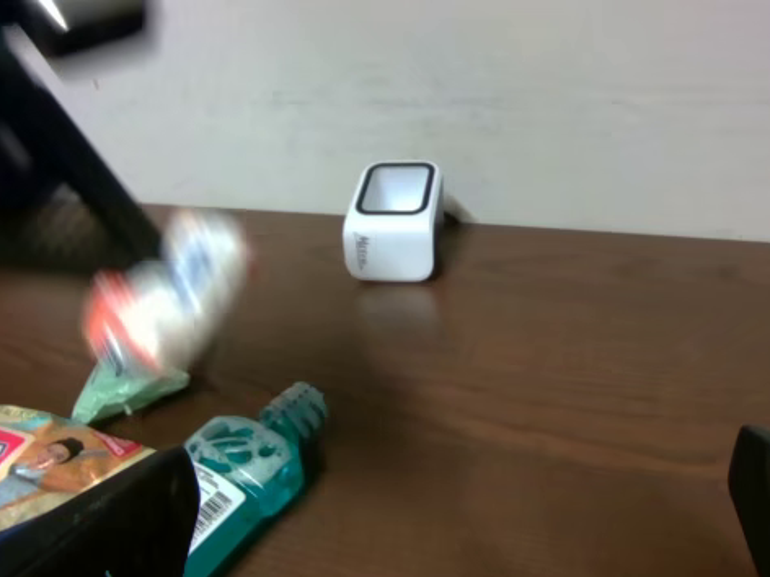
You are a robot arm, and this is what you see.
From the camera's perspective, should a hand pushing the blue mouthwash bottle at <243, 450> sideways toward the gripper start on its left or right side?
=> left
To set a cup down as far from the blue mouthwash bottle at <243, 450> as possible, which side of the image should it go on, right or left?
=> right
